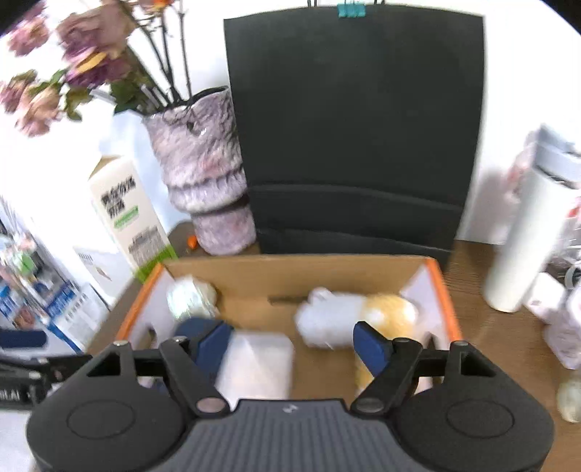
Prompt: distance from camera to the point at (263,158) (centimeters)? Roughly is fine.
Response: 28cm

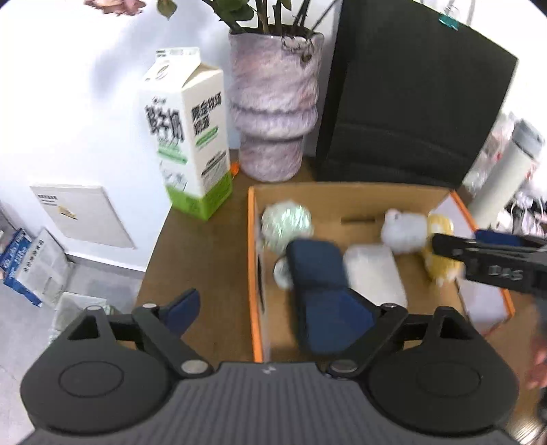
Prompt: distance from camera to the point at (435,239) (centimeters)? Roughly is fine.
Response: 17cm

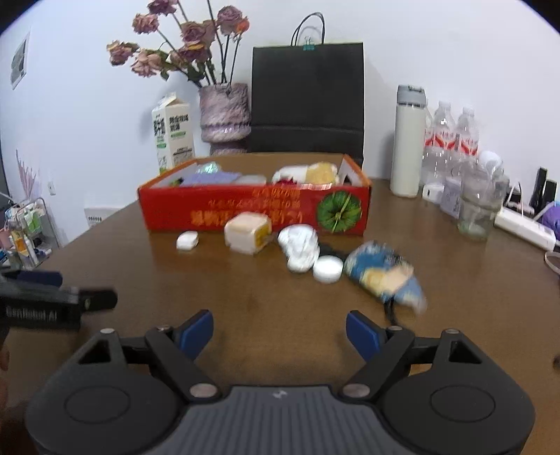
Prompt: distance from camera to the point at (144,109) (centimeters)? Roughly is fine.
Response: 69cm

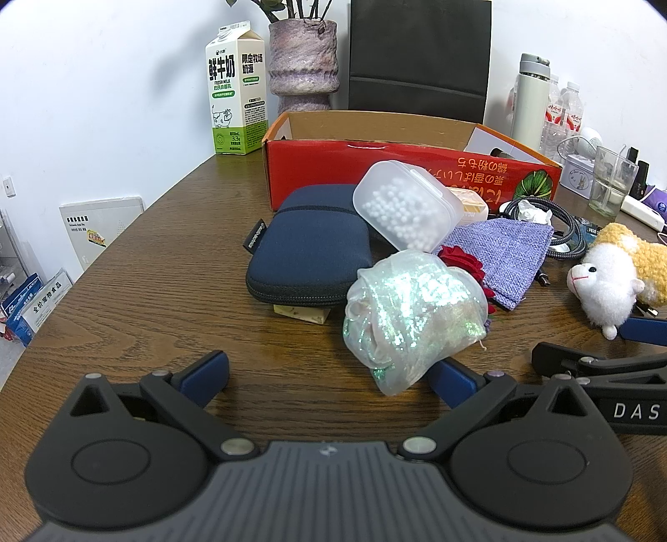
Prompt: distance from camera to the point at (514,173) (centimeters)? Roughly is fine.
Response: 27cm

